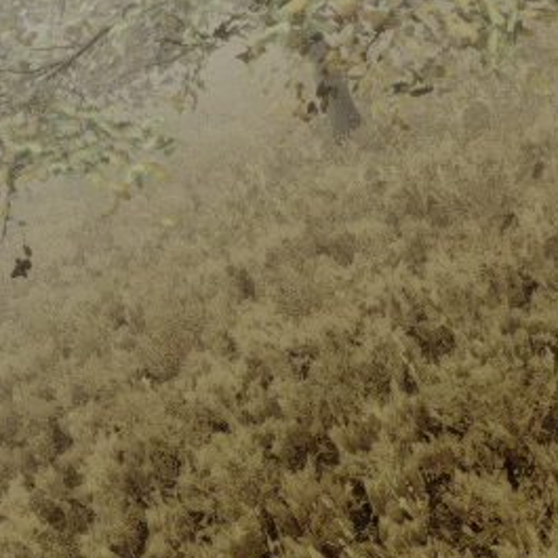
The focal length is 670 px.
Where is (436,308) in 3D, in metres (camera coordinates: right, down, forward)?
(1.34, 0.19, 6.46)

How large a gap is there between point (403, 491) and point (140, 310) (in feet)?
15.3

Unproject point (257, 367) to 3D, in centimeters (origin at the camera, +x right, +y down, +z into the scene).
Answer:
(-24, 75, 646)

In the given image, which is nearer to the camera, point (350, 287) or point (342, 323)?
point (342, 323)

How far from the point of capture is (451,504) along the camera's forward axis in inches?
190

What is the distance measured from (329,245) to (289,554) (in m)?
4.12

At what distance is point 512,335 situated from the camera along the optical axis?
5995 mm

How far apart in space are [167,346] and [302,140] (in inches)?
178

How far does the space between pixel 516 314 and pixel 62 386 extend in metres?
4.82

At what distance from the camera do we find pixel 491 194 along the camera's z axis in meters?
7.17

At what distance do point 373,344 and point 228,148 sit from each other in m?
6.84

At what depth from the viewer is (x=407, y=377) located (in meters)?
6.15

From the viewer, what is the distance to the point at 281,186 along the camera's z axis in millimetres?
10356

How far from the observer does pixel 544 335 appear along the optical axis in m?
5.34

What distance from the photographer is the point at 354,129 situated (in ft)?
33.5

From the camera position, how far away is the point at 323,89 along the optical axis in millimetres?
6035

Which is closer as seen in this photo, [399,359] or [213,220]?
[399,359]

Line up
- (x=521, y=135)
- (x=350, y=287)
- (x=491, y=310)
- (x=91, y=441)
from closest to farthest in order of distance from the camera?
(x=491, y=310) → (x=91, y=441) → (x=350, y=287) → (x=521, y=135)

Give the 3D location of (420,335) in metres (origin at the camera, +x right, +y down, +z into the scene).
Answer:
(1.18, 0.42, 6.44)

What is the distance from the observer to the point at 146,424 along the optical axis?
19.8 feet

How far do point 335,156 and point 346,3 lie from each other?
4.58 meters

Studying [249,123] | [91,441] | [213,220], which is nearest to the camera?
[91,441]

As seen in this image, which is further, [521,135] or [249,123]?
[249,123]
